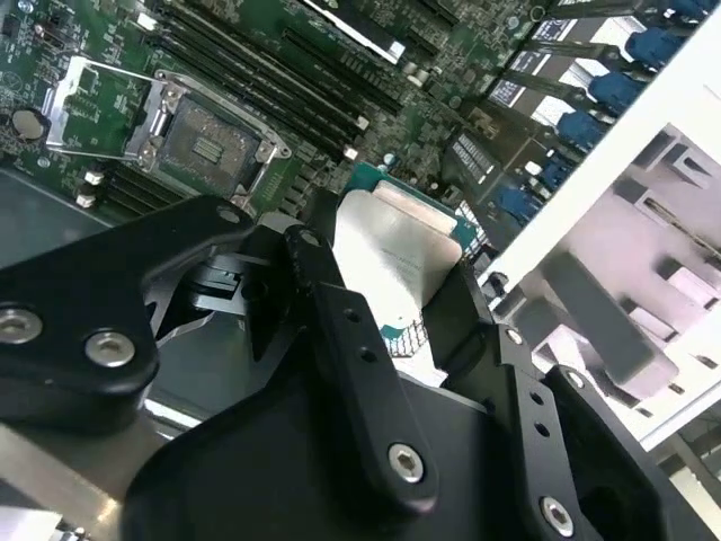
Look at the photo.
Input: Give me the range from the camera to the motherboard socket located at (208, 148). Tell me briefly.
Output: The motherboard socket located at (208, 148) sits about 32.0 cm away.
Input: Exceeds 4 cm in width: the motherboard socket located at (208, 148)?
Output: Yep
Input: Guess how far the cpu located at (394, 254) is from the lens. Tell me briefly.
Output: It's 14.1 cm away.
